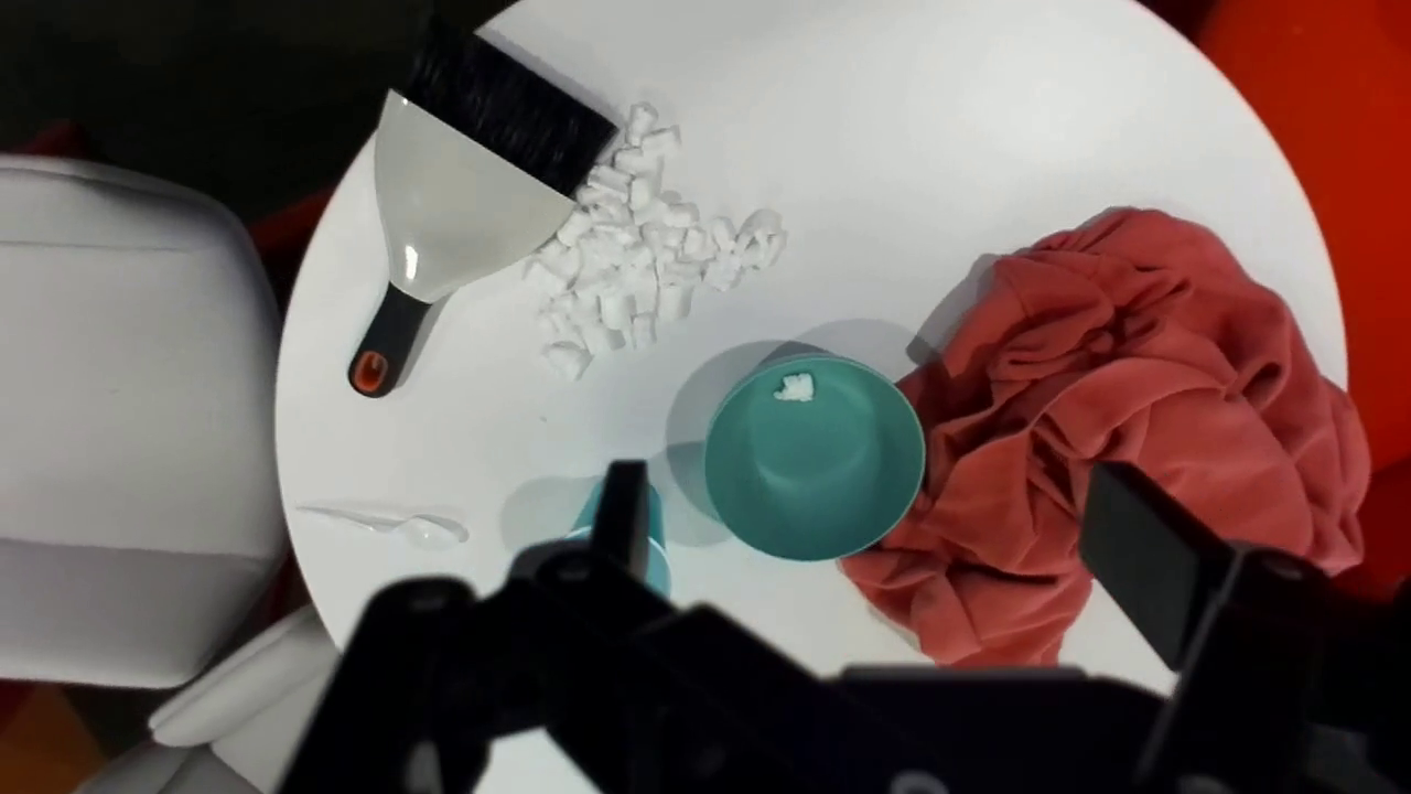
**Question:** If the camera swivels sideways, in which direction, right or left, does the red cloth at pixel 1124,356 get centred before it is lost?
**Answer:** right

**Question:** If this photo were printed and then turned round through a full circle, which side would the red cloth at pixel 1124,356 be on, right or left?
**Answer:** right

